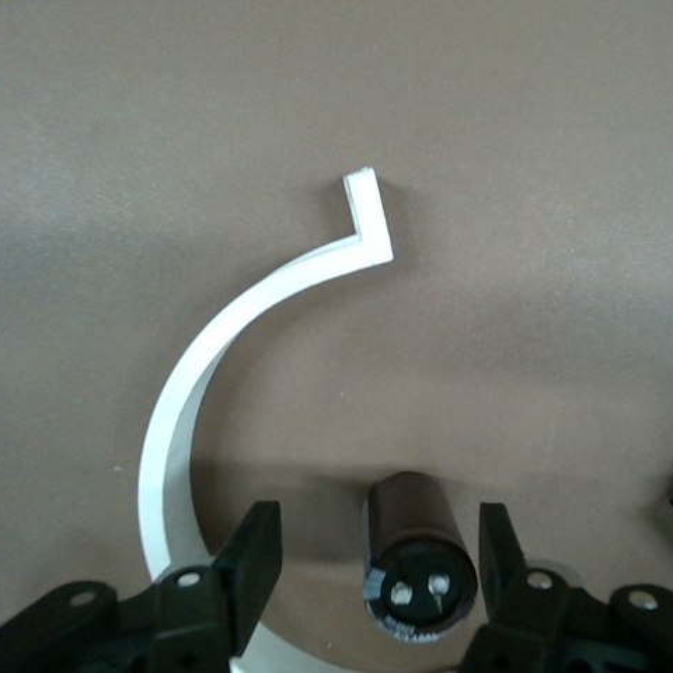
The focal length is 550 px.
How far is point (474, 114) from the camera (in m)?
0.169
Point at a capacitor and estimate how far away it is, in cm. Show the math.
Position in the image: (418, 567)
Edges: (366, 556), (467, 556)
Size in pixels = 467 - 366 = 101 px
Actual size: about 2.6 cm
Depth = focal length * actual size / size in pixels = 550 * 2.6 / 101 = 14.2 cm
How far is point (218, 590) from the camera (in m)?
0.111
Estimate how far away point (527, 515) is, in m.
0.190
